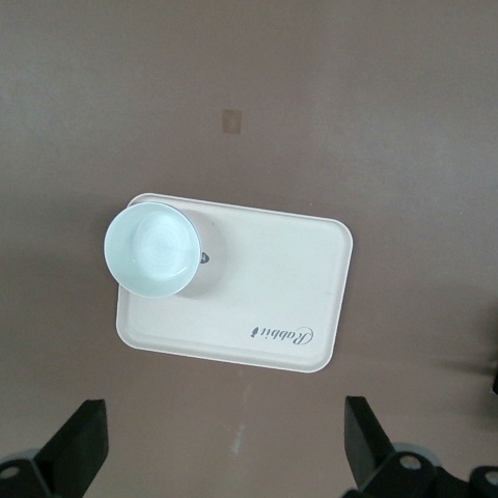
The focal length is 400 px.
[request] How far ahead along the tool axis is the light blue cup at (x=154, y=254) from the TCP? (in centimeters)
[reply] About 37.3 centimeters along the axis.
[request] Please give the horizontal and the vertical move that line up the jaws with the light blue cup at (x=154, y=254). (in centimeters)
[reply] Adjust 12.2 centimeters left and 2.8 centimeters up.
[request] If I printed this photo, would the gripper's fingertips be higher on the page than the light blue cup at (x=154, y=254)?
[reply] No.
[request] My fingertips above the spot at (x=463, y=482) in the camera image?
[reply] Yes.
